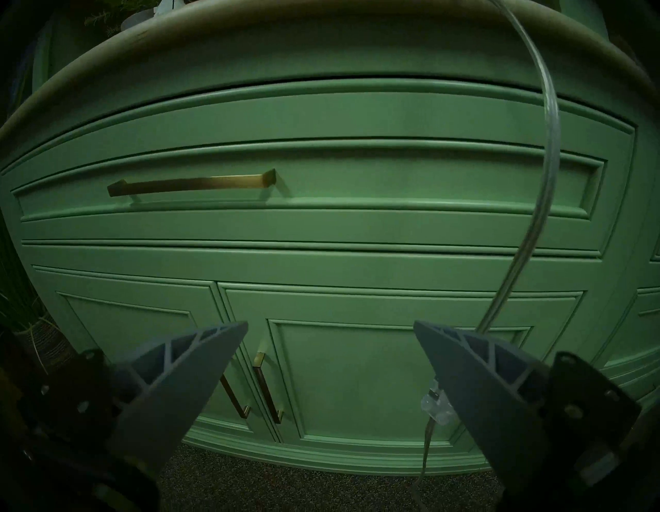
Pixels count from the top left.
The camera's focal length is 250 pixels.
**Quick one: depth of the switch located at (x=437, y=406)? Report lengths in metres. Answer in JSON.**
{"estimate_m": 0.181}

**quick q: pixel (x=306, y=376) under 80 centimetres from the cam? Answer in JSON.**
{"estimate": true}

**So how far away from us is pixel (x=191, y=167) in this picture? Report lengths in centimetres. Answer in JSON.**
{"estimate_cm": 20.3}

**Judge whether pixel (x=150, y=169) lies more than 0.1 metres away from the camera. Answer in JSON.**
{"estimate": true}

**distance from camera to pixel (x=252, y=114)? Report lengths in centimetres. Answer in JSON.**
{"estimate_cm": 17.4}

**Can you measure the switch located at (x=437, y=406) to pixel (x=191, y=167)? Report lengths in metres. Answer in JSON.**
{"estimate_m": 0.281}

